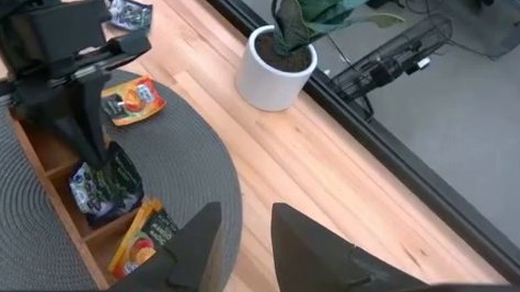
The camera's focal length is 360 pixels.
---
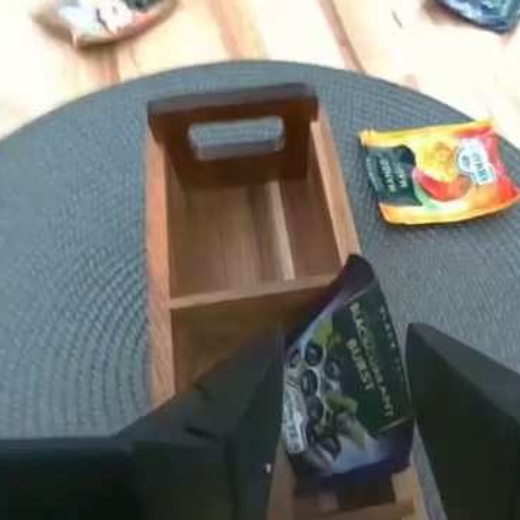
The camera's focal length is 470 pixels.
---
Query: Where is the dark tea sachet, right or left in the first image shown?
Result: left
